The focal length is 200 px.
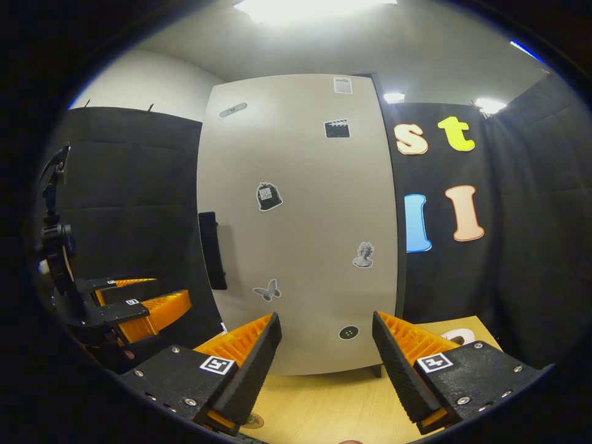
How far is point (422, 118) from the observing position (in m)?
0.93

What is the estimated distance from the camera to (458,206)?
754 mm

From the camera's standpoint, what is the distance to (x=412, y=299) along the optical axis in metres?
0.78

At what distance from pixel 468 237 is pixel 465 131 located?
78.6 cm

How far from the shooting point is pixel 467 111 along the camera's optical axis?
2.494 ft

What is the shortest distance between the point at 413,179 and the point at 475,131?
66.2 cm

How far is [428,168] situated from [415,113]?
51.3cm

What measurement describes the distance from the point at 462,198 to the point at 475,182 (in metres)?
0.15

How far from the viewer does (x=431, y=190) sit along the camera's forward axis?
0.84m

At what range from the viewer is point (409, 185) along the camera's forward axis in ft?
2.94

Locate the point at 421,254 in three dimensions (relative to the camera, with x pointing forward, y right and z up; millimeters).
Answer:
(805, 601, -182)

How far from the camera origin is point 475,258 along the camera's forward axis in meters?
0.66

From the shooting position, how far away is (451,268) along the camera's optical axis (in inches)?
28.24

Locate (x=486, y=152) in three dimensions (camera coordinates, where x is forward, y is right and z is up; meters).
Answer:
(0.682, 1.090, 0.496)

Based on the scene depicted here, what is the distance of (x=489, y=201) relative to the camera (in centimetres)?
65.2

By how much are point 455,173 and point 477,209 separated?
262 mm

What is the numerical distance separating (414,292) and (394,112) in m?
1.28

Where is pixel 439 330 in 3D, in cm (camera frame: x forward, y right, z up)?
(53.2, 56.5, -51.3)
